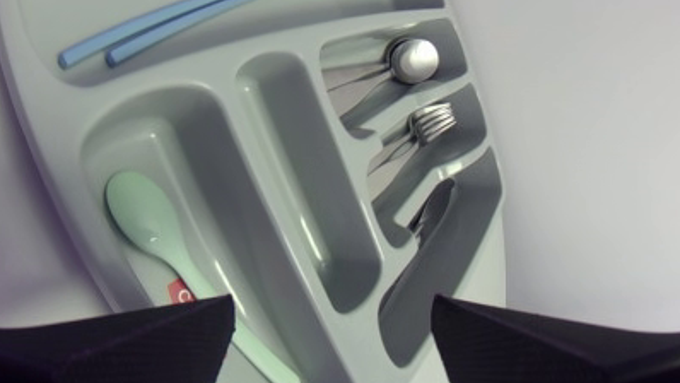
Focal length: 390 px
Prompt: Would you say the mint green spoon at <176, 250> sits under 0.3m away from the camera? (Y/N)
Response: Y

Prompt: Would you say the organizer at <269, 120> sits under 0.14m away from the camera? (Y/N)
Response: N

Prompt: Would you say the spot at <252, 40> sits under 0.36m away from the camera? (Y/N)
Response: Y

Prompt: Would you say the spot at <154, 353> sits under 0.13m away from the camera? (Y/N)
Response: Y

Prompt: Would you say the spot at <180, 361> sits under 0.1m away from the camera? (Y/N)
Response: Y

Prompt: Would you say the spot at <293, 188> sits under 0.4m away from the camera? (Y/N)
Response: Y

